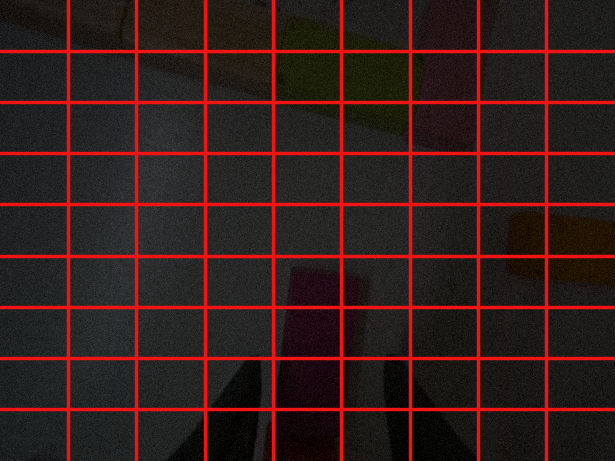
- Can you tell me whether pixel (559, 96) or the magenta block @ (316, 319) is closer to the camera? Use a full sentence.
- Looking at pixel (559, 96) and the magenta block @ (316, 319), the camera sits closer to the magenta block @ (316, 319).
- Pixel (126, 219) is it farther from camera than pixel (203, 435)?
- yes
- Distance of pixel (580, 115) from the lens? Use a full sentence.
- Pixel (580, 115) appears at a camera distance of 13 cm.
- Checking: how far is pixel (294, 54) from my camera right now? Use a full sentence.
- Pixel (294, 54) sits 11 cm from the camera.
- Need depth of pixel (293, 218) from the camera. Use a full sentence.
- From where the picture was taken, pixel (293, 218) is about 12 cm away.
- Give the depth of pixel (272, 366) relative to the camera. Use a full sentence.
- Measured from the camera, pixel (272, 366) is 12 cm away.
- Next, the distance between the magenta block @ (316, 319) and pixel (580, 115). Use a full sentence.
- Measured point to point, the magenta block @ (316, 319) and pixel (580, 115) are 17 cm apart.
